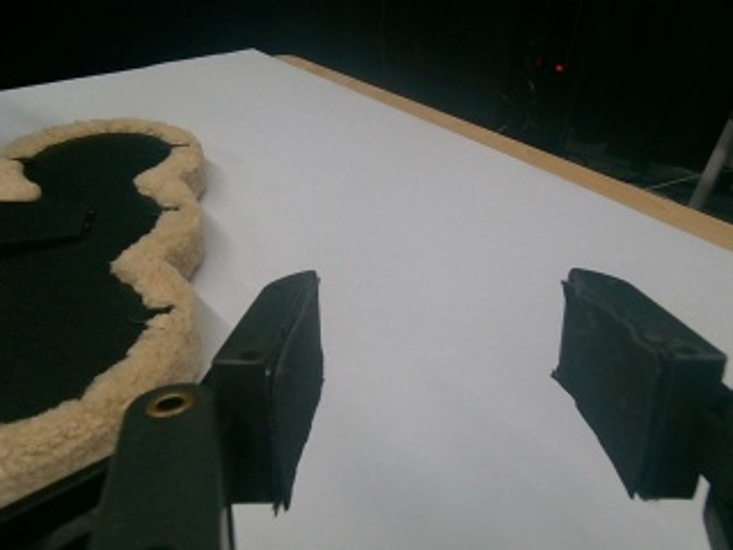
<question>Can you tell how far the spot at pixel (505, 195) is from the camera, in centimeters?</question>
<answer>37.8 cm</answer>
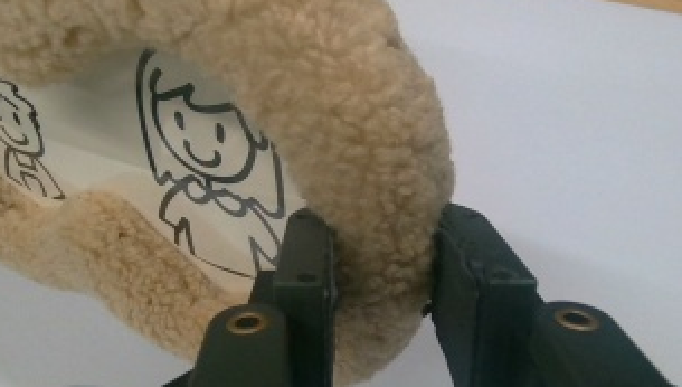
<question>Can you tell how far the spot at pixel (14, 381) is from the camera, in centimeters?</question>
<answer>19.0 cm</answer>
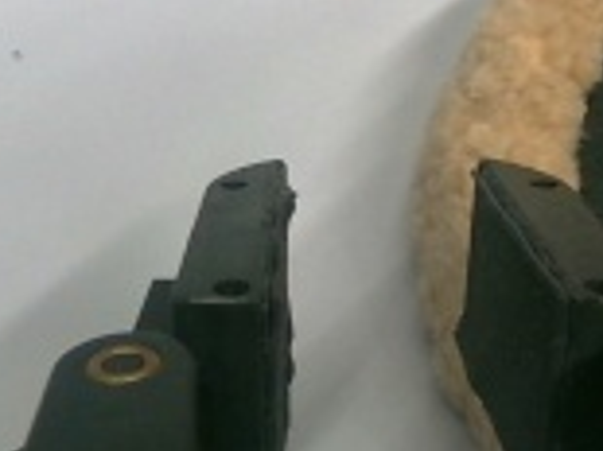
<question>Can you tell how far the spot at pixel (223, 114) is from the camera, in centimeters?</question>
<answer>14.9 cm</answer>
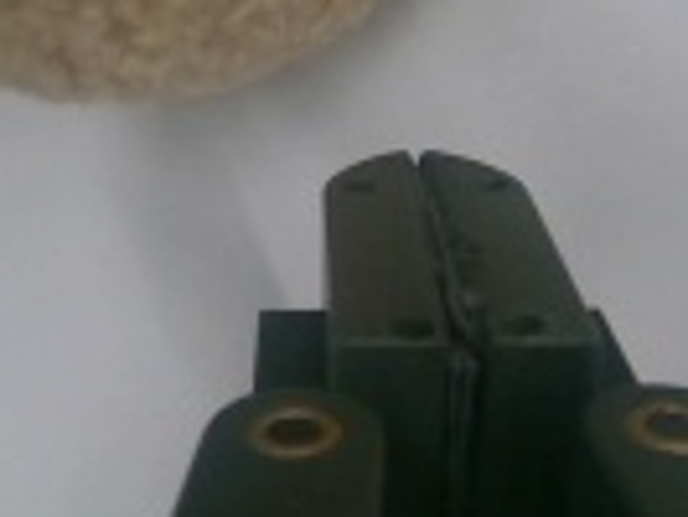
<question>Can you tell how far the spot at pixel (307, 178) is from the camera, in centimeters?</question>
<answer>13.9 cm</answer>
